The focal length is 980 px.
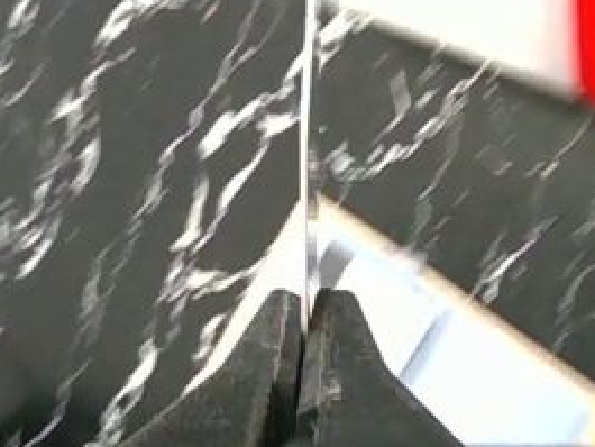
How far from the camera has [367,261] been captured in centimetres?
35.9

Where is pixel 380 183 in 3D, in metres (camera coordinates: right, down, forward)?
(0.032, -0.016, 0.373)

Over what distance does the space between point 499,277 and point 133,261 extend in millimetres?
189

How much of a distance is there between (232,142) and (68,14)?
0.159m

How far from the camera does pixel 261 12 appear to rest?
436 millimetres

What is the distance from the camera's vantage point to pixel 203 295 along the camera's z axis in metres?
0.422

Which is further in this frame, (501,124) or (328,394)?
(501,124)

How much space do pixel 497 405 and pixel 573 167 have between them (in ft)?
0.273

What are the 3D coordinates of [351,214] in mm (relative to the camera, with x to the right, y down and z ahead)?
(21, -4, 379)

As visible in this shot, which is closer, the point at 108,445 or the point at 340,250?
the point at 340,250

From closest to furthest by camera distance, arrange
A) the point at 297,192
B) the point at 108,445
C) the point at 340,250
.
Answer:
the point at 340,250 → the point at 297,192 → the point at 108,445

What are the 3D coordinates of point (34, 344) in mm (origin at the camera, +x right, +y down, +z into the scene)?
(-128, 59, 488)

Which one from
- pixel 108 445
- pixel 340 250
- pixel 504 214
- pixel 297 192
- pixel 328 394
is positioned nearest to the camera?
pixel 328 394

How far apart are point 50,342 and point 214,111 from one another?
0.462 feet

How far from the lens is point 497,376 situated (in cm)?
31.9

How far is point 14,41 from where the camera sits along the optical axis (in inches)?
22.06

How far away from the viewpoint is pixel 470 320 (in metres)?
0.332

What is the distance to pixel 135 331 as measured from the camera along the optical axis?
0.443m

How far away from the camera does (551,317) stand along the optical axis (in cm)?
31.7

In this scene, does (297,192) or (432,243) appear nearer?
(432,243)

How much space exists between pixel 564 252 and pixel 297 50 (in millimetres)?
156

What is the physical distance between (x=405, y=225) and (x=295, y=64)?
0.317 feet

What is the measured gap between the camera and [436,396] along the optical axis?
331mm
